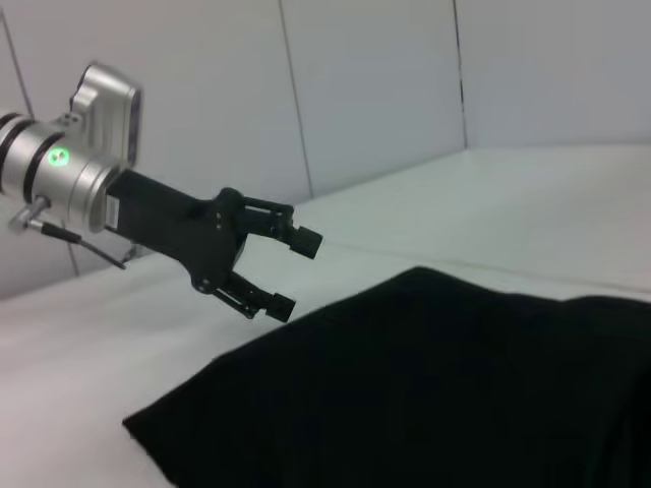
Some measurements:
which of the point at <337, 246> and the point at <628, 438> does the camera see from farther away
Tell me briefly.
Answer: Farther: the point at <337, 246>
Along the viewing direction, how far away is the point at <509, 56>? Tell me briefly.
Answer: 1.120m, roughly.
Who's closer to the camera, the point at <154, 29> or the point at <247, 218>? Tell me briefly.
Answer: The point at <247, 218> is nearer the lens.
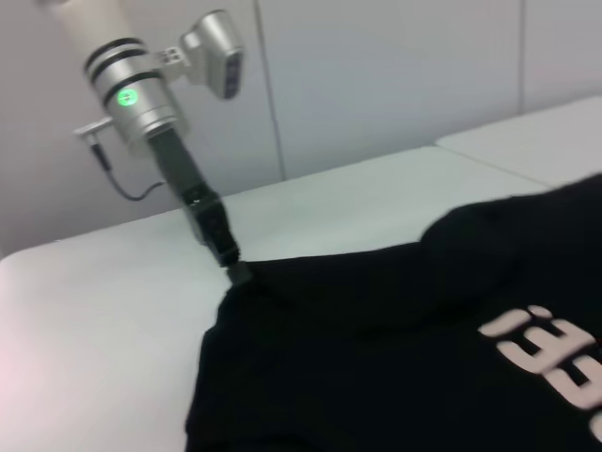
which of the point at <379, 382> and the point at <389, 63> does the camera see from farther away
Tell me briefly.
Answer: Farther: the point at <389, 63>
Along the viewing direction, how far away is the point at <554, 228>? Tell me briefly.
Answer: 0.515m, roughly.
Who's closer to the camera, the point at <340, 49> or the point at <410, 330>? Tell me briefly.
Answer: The point at <410, 330> is nearer the lens.
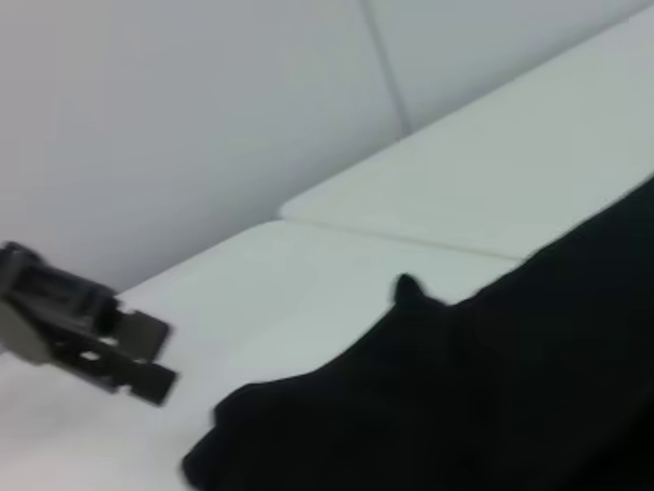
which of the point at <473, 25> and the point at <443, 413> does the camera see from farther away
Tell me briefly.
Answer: Farther: the point at <473, 25>
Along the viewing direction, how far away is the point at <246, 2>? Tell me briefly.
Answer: 0.878m, roughly.
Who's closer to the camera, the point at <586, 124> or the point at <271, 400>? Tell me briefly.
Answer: The point at <271, 400> is nearer the lens.
